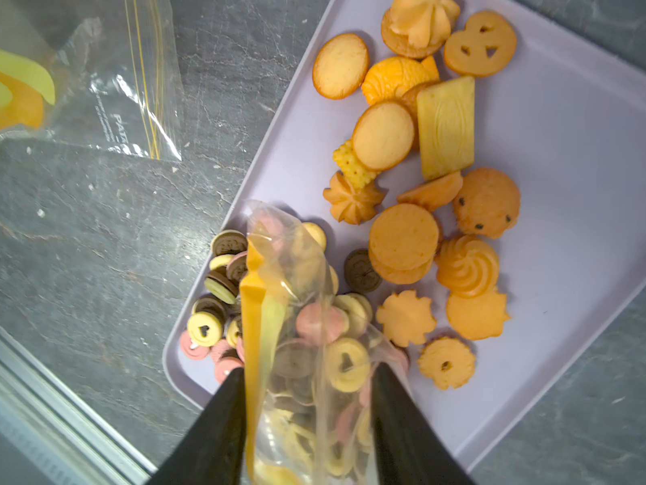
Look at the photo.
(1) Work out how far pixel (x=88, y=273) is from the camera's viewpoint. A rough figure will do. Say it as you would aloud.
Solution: Eleven inches.
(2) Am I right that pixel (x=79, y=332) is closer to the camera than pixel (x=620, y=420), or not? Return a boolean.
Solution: False
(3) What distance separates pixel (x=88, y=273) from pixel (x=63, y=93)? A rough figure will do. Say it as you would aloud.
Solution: Six inches.
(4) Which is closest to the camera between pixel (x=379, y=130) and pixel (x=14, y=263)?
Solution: Pixel (x=379, y=130).
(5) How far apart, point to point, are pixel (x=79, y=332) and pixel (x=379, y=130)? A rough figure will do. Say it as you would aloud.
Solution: Fourteen inches.
